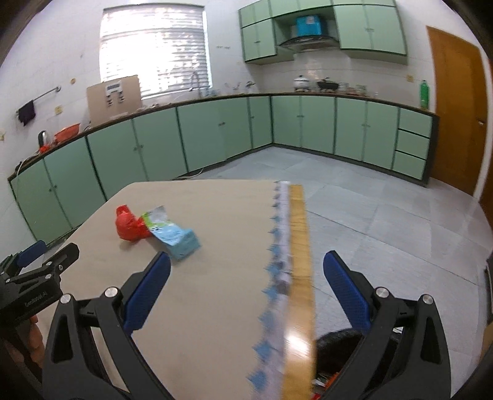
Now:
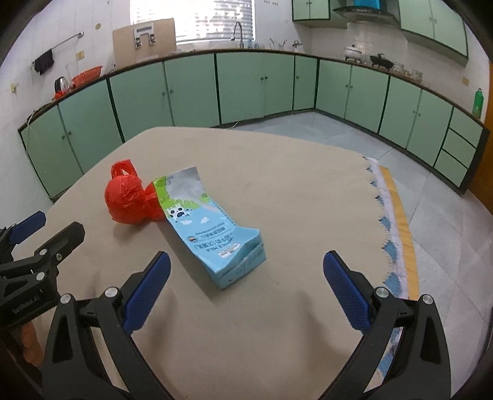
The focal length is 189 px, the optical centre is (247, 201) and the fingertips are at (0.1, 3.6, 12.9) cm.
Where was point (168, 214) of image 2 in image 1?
[151, 230]
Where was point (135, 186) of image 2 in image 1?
[132, 218]
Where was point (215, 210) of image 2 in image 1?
[175, 226]
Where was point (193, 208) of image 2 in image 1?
[163, 226]
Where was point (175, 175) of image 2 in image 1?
[153, 210]
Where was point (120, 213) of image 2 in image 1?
[124, 232]
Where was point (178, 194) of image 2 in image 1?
[155, 220]
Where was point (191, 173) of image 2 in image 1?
[161, 209]
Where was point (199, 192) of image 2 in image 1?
[165, 218]
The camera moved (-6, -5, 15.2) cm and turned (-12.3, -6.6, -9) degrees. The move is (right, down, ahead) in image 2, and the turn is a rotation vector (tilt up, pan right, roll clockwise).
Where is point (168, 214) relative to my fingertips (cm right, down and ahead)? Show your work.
Same point in image 1: (151, 230)
Lens distortion: significant, but it mostly cancels in the depth
With the camera's turn undone = (151, 230) rotated by (12.3, 6.6, 9) degrees = (177, 176)
Disparity in y = 176 - 214 = -38 px
Pixels from centre = 176 - 201 = -25 px
Depth = (focal length · move down - pixels from centre · move ahead) / disparity = (189 · (-5) - (-25) · 15.2) / (-38) = (-945 - (-380)) / (-38) = -565 / (-38) = 14.9 cm
Right of the camera ≈ -6.6 cm
Down from the camera ≈ 1.2 cm
Offset = (right, down, depth) - fingertips = (-6.6, 1.2, 14.9) - (0.1, 3.6, 12.9) = (-6.7, -2.4, 2.0) cm
Would closing now pinch that exact spot? no
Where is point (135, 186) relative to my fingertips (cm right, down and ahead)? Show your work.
Same point in image 1: (132, 218)
Lens distortion: too large to triangulate
Estimated depth ≈ 15.9 cm
Right of the camera ≈ -10.9 cm
Down from the camera ≈ -1.4 cm
Offset = (right, down, depth) - fingertips = (-10.9, -1.4, 15.9) - (0.1, 3.6, 12.9) = (-11.0, -5.0, 3.0) cm
Would closing now pinch that exact spot? no
